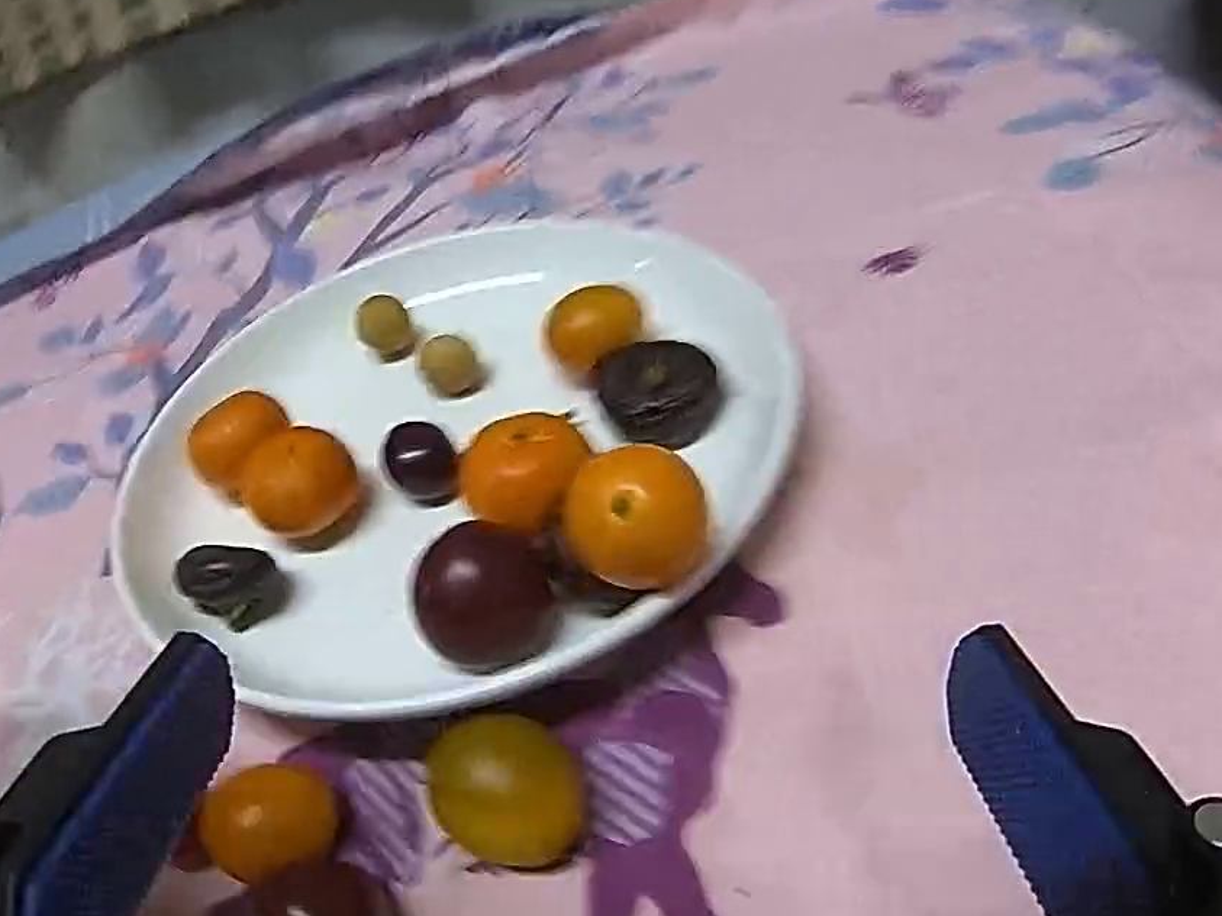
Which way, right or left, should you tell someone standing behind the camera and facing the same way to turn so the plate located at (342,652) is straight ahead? left
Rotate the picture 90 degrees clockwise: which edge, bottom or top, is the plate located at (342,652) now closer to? top
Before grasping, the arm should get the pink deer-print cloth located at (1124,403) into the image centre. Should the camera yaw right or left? right
